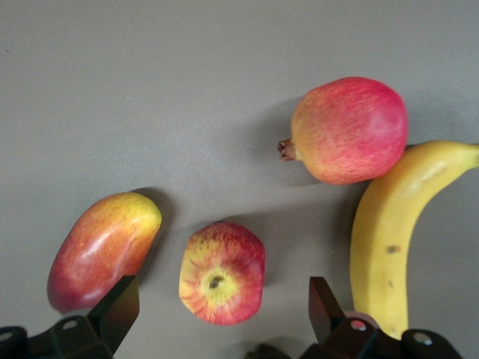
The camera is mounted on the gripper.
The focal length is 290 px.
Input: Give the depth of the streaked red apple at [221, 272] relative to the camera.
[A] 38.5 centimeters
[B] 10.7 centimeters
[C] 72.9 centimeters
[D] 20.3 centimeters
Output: D
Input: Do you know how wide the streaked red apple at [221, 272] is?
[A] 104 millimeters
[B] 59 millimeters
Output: B
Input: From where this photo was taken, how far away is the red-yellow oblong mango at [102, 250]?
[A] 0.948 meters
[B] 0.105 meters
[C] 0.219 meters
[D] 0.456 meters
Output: C
